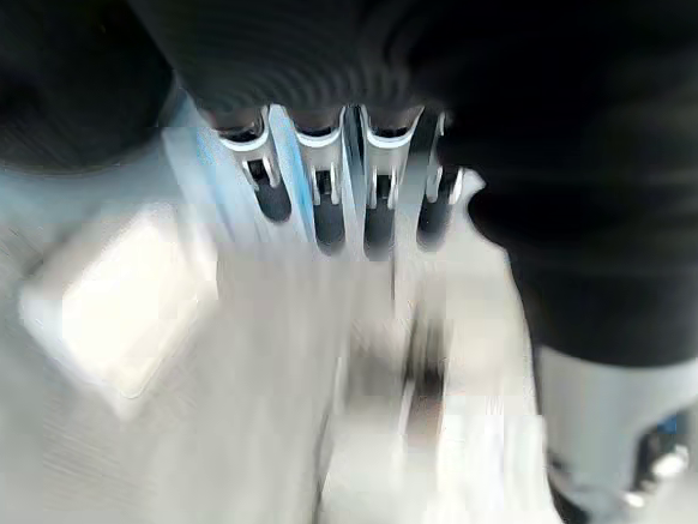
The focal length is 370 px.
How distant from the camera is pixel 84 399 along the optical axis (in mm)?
797

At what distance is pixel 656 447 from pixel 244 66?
0.685ft

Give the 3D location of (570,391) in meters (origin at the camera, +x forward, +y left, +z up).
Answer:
(0.129, -0.078, -0.046)

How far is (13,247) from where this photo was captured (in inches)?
25.76

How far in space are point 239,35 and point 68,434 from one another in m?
0.980

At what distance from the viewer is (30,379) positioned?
69.1 cm

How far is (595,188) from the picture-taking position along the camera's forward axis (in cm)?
6.9

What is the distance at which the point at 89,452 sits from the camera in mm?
818

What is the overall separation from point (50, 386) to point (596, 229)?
0.938 metres

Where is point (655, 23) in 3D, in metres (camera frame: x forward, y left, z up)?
(0.078, -0.063, 0.049)

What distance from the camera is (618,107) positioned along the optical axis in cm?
6.3

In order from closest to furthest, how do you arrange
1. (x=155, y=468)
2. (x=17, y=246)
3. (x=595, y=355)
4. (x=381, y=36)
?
(x=381, y=36)
(x=595, y=355)
(x=17, y=246)
(x=155, y=468)

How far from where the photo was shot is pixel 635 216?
0.071 meters

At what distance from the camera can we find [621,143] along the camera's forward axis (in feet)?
0.215

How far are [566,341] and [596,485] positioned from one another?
0.136 metres

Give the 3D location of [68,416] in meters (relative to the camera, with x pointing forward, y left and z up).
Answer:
(0.768, 0.573, -0.318)

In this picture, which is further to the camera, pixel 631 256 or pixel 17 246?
pixel 17 246

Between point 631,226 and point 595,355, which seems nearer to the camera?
point 631,226

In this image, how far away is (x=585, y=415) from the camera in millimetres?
128

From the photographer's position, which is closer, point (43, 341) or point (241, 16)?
point (241, 16)

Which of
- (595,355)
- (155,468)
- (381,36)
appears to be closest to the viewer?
(381,36)

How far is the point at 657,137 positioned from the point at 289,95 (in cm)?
6.7

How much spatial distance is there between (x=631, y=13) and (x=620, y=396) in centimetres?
10.7
